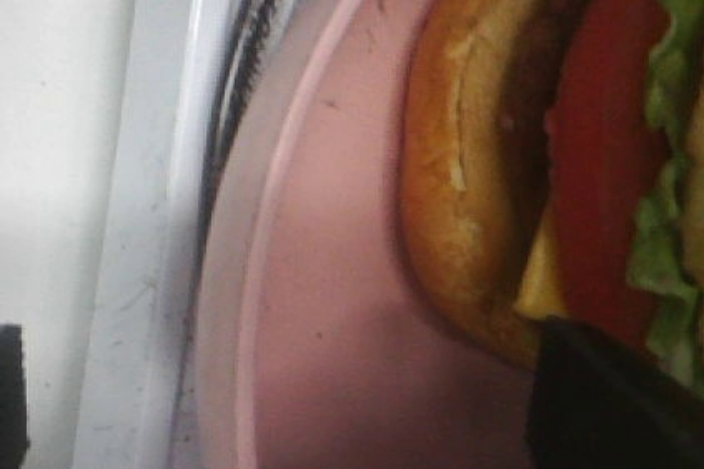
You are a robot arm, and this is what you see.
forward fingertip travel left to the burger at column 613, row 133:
0.9 in
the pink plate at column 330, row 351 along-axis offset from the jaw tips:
1.8 in
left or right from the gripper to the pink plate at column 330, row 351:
right
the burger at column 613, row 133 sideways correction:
right: 2.1 in
